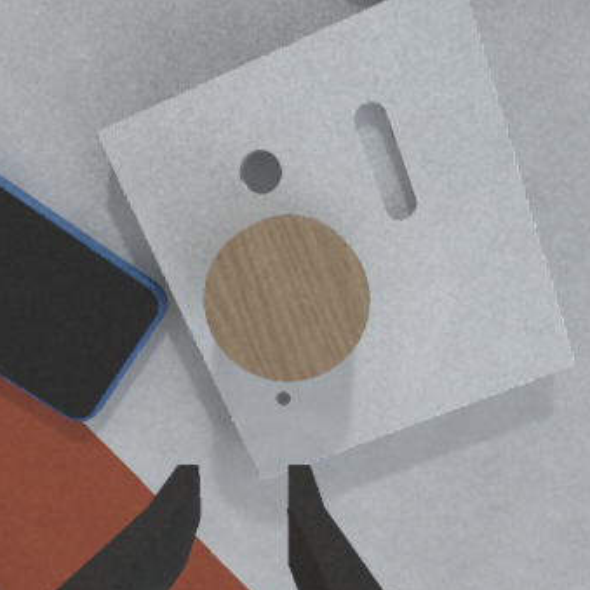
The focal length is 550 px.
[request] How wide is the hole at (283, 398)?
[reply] 0.2in
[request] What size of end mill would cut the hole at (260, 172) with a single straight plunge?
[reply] 0.6in
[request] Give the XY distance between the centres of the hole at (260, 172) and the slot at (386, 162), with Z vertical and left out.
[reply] 1.7in
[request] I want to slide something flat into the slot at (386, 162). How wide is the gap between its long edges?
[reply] 0.5in
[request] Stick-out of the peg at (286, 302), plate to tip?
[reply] 1.2in
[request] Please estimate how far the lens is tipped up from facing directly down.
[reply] 10°
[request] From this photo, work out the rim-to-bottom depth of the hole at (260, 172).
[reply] 0.4in
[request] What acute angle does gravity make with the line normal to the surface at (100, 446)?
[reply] 4°
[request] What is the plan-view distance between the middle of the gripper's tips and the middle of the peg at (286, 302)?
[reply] 1.2in
